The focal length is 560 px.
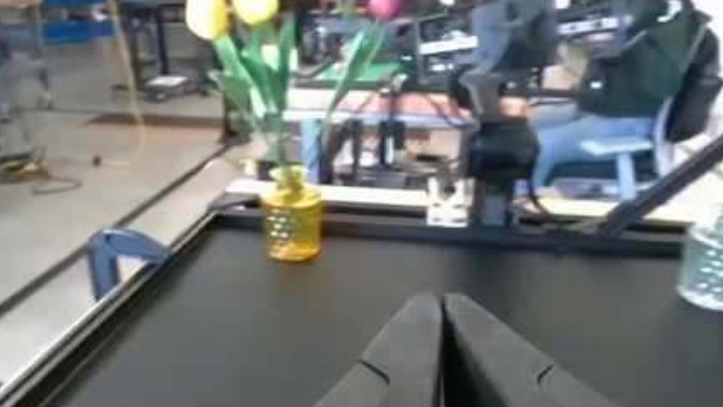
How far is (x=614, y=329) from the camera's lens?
1.687 ft

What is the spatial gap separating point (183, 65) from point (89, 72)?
882 mm

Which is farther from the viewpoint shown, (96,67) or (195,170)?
(96,67)

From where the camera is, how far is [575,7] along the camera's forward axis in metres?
0.484

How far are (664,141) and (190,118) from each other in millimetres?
4152

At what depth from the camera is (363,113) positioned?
5.726 ft

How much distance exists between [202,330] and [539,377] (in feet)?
1.607

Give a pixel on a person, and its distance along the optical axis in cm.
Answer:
[646,16], 174.3 cm

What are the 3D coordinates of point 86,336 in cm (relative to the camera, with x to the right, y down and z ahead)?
(-23.6, 11.5, 48.5)

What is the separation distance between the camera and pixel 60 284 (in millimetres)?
2362

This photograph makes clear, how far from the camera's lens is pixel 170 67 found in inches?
218.11

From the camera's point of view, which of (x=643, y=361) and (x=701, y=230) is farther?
(x=701, y=230)

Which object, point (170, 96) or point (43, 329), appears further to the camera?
point (170, 96)

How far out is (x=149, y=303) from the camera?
0.564m

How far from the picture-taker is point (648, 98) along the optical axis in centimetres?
180.9

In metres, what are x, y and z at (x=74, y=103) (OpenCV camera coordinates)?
(-2.643, -0.918, 5.290)

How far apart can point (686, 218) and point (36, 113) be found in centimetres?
548.2

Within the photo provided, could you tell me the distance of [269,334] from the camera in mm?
514
